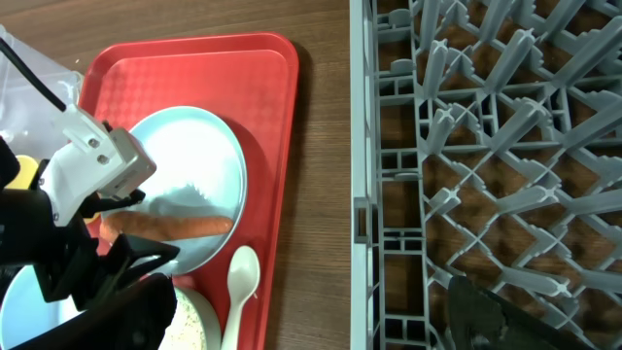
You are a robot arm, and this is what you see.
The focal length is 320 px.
> Is the dishwasher rack @ x=584, y=82 within the 26in mark from the gripper's fingertips when measured in a straight line?
1: Yes 2: No
1
> Which direction on screen, down or up, brings the plate @ x=195, y=188 to the dishwasher rack @ x=584, y=82?
1: down 2: up
2
> If the dishwasher rack @ x=584, y=82 were pushed to the red tray @ x=227, y=74, would it move closer to the viewer or farther from the viewer?
1: closer 2: farther
2
> Imagine someone sliding the red tray @ x=227, y=74 over to the dishwasher rack @ x=584, y=82. Right or left, in the image?
1: left 2: right
2
